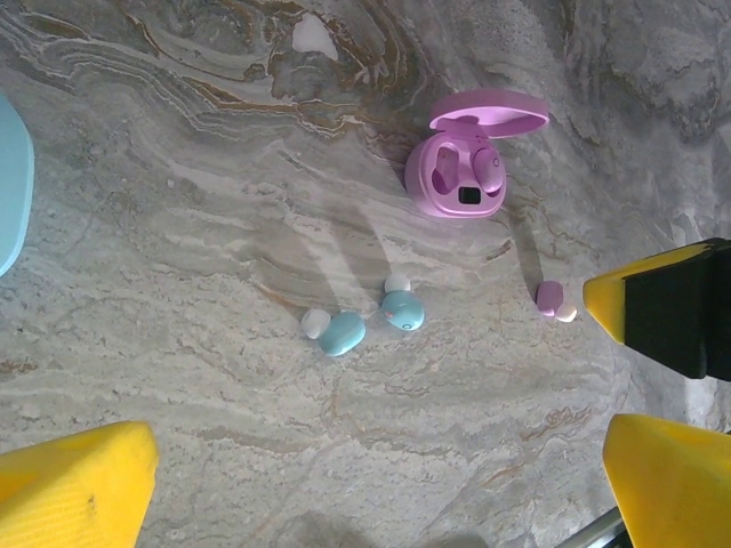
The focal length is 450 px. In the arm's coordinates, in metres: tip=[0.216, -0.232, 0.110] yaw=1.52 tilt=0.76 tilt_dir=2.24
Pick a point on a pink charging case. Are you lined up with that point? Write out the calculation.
Pink charging case: pixel (463, 171)
Spot straight below the gripper: (231, 371)
Gap right in the image ≈ 0.106 m
Gap up in the image ≈ 0.088 m
Image right, in the arm's axes = (cos(yaw), sin(yaw)) = (cos(1.52), sin(1.52)) = (0.051, 0.999)
Image up, in the arm's axes = (-sin(yaw), cos(yaw)) = (-0.999, 0.051)
Move = gap right * image right + gap up * image up = 0.106 * (0.051, 0.999) + 0.088 * (-0.999, 0.051) = (-0.083, 0.110) m
Target = tip + move = (0.216, -0.232) + (-0.083, 0.110) = (0.133, -0.122) m
Length of the move = sqrt((-0.083)^2 + 0.110^2) = 0.138 m
Lined up (within 0.02 m)? 0.138 >= 0.02, so no
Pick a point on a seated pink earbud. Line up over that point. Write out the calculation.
Seated pink earbud: pixel (488, 171)
Spot straight below the gripper: (231, 371)
Gap right in the image ≈ 0.119 m
Gap up in the image ≈ 0.089 m
Image right, in the arm's axes = (cos(yaw), sin(yaw)) = (cos(1.52), sin(1.52)) = (0.051, 0.999)
Image up, in the arm's axes = (-sin(yaw), cos(yaw)) = (-0.999, 0.051)
Move = gap right * image right + gap up * image up = 0.119 * (0.051, 0.999) + 0.089 * (-0.999, 0.051) = (-0.083, 0.123) m
Target = tip + move = (0.216, -0.232) + (-0.083, 0.123) = (0.133, -0.109) m
Length of the move = sqrt((-0.083)^2 + 0.123^2) = 0.148 m
Already lined up (within 0.02 m)? 0.148 >= 0.02, so no
